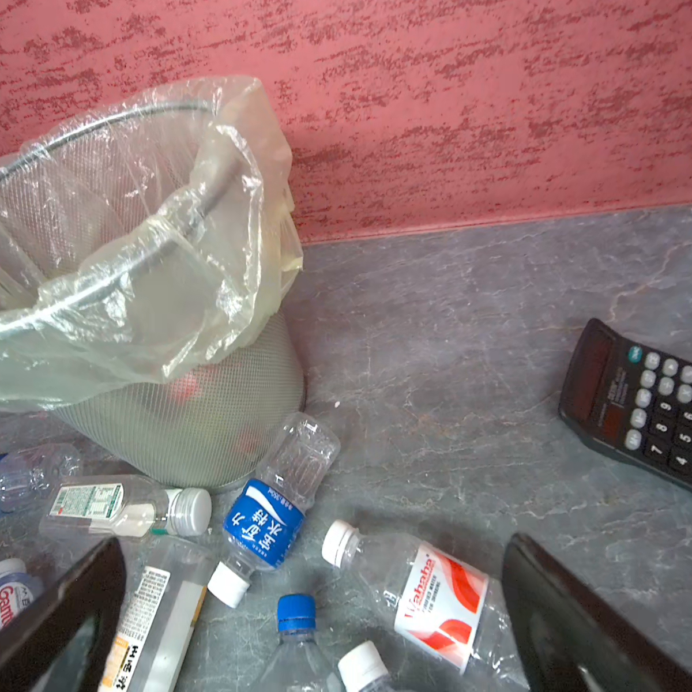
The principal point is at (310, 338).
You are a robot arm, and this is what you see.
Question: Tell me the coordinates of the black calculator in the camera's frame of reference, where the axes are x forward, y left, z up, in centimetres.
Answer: [34.1, -30.8, -6.2]

